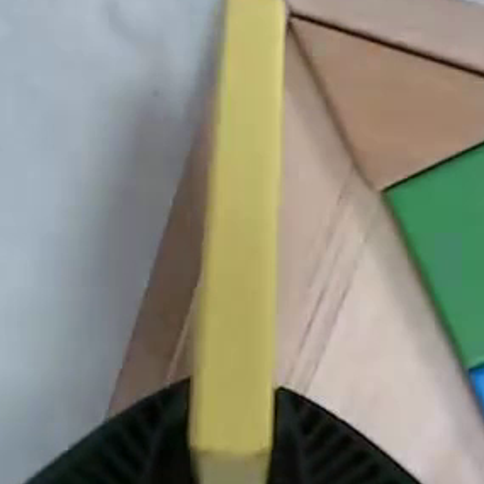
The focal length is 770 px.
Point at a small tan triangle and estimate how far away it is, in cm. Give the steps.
Position in the image: (408, 109)
Edge pixels: (386, 188), (426, 60)
Size in the image = sqrt((426 - 386)^2 + (188 - 60)^2) = 134 px
Physical size ≈ 2.4 cm
Distance = focal length * physical size / size in the image = 770 * 2.4 / 134 = 13.8 cm
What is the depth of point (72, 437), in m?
0.170
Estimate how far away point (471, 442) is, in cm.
14.6
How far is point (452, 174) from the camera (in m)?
0.140
